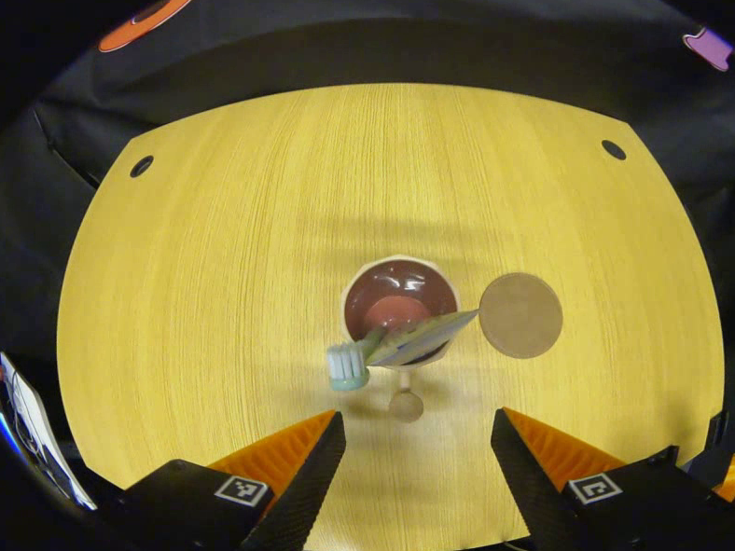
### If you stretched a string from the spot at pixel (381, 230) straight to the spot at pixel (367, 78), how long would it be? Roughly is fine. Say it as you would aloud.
Three hundred forty-one millimetres.

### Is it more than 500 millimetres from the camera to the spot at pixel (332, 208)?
No.

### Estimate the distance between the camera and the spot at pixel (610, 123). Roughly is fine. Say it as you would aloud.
Three hundred eighty-one millimetres.

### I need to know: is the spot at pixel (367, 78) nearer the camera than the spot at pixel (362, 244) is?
No.

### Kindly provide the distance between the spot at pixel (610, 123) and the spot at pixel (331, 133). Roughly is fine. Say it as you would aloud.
Five hundred forty-nine millimetres.

